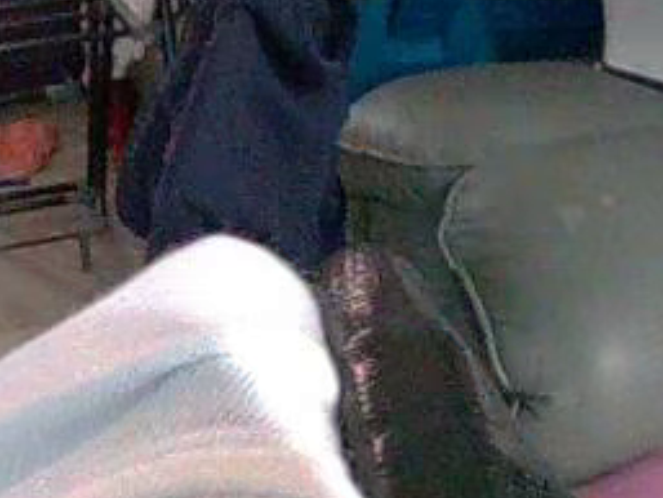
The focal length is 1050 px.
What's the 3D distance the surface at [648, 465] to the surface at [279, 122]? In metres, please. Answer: 0.325
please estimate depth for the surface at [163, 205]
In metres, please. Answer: 0.515
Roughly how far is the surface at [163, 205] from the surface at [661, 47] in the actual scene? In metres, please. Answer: 0.534
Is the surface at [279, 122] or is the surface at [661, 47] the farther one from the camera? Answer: surface at [661, 47]
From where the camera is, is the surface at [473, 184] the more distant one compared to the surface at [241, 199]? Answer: Yes
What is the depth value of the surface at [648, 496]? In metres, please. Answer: 0.650
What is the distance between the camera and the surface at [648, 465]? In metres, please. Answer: 0.681
